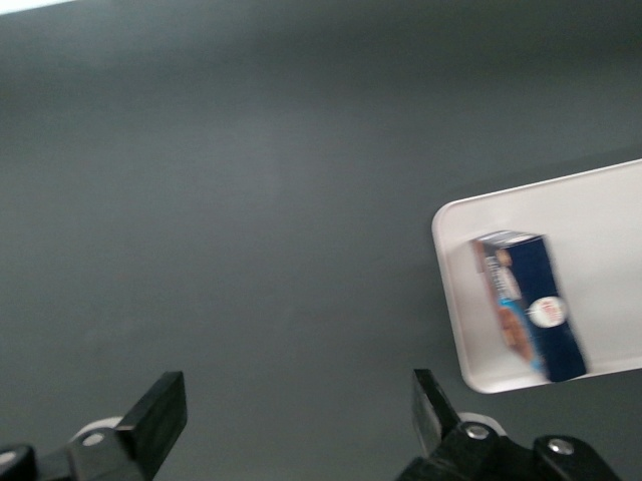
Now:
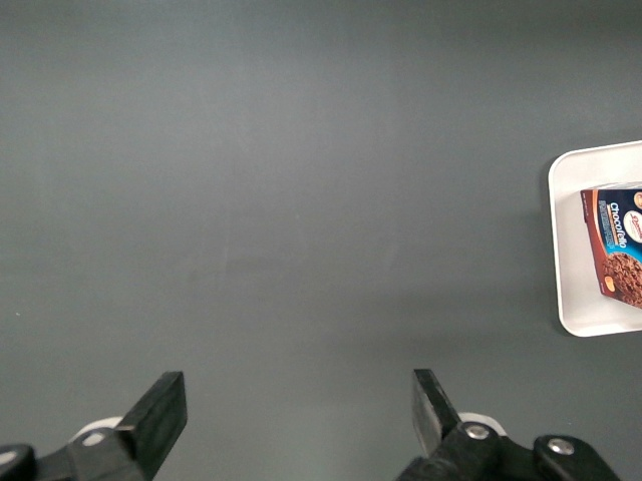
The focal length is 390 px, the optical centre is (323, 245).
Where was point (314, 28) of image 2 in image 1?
[187, 102]
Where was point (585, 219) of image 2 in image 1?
[478, 270]
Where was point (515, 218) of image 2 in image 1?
[406, 272]
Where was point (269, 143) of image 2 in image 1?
[155, 215]
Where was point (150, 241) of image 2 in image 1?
[57, 313]
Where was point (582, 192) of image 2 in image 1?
[471, 242]
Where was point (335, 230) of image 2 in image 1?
[227, 294]
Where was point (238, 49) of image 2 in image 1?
[119, 128]
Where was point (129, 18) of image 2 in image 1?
[21, 107]
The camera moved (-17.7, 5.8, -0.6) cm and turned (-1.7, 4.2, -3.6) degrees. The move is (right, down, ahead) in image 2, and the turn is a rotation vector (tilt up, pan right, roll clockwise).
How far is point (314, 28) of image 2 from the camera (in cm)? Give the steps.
Match in image 1: (187, 102)
Lens distortion: small
Without the rotation = (187, 102) rotated by (1.7, -4.2, 3.6) degrees = (162, 75)
Disparity in x = 162 - 314 = -152 px
Pixels from centre = 162 - 323 = -161 px
Depth = (focal length * move right - pixels from centre * move ahead) / disparity = (390 * (-17.7) - (-161) * (-0.6)) / (-152) = (-6903 - 96.6) / (-152) = -6999.6 / (-152) = 46.1 cm
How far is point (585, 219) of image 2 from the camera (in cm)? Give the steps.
Match in image 1: (478, 270)
Lens distortion: small
Without the rotation = (478, 270) rotated by (1.7, -4.2, 3.6) degrees = (444, 266)
Disparity in x = 444 - 585 = -141 px
Pixels from centre = 444 - 323 = 121 px
Depth = (focal length * move right - pixels from centre * move ahead) / disparity = (390 * (-17.7) - 121 * (-0.6)) / (-141) = (-6903 - (-72.6)) / (-141) = -6830.4 / (-141) = 48.4 cm
